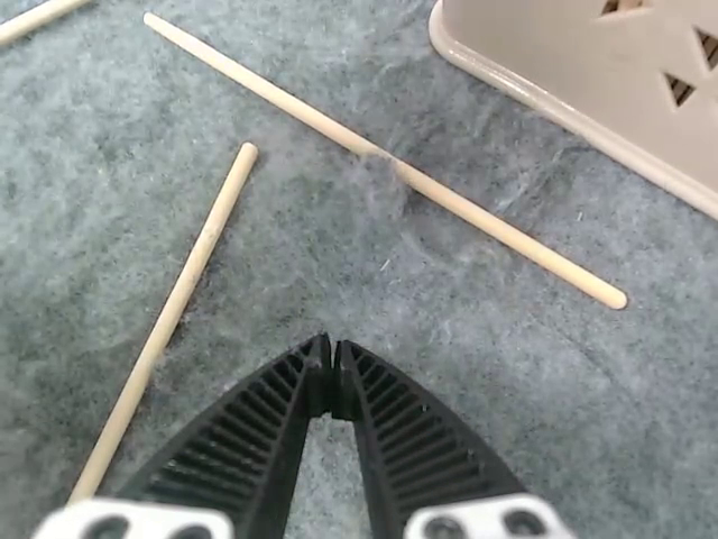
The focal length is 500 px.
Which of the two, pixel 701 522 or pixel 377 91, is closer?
pixel 701 522

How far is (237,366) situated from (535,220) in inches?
4.12

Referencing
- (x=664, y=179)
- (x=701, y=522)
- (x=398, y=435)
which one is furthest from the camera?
(x=664, y=179)

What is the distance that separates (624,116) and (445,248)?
6.6cm

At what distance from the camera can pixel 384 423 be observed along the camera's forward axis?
100 mm

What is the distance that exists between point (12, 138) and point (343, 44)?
0.125 metres

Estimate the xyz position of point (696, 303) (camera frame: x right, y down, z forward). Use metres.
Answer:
(0.098, 0.010, 0.152)

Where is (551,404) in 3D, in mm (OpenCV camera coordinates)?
(52, 39, 146)

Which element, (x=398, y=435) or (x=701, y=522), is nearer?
(x=398, y=435)

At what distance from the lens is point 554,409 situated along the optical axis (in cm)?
14.6

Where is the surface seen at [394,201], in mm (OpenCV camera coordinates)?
(8, -23, 166)

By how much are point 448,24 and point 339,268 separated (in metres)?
0.091

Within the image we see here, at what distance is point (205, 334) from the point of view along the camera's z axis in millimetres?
159

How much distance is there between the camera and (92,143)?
181mm

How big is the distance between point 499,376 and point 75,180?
0.515ft

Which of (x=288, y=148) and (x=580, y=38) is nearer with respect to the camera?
(x=580, y=38)

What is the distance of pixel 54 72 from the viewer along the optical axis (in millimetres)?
191

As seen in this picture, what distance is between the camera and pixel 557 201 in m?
0.163

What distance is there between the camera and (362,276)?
0.161 meters

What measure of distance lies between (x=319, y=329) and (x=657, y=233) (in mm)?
110

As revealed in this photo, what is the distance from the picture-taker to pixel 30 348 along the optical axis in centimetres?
16.1

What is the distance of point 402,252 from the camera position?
0.162 m

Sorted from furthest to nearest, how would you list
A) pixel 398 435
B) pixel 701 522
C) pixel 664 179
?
pixel 664 179
pixel 701 522
pixel 398 435
